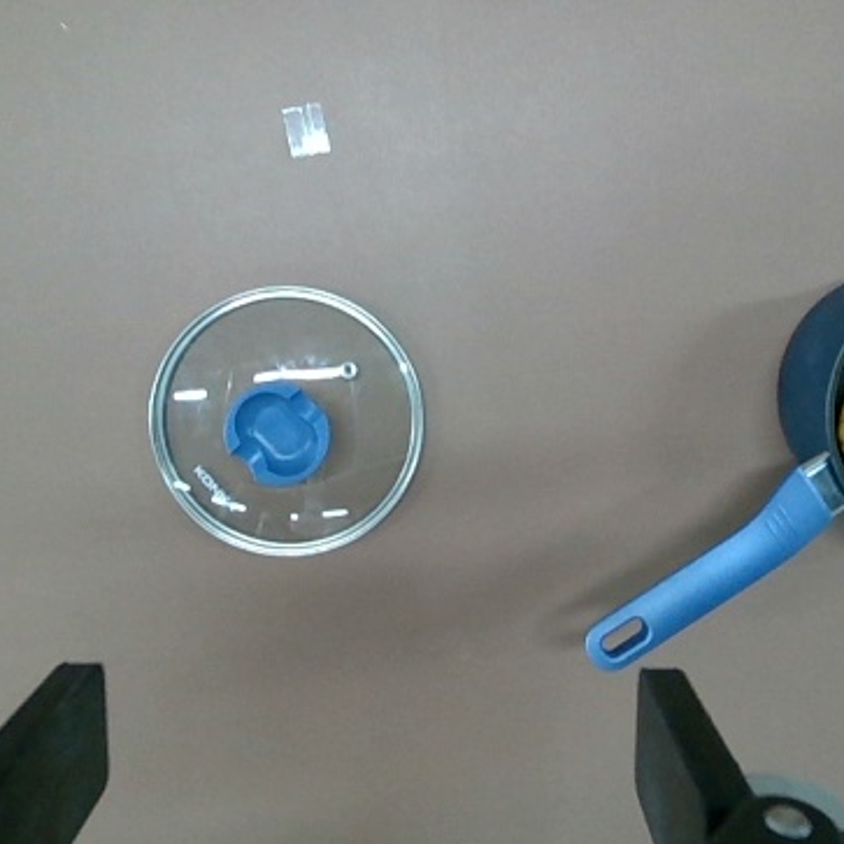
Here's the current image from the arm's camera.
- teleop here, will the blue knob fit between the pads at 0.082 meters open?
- yes
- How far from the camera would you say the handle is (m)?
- 0.507 meters
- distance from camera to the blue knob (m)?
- 0.522 meters
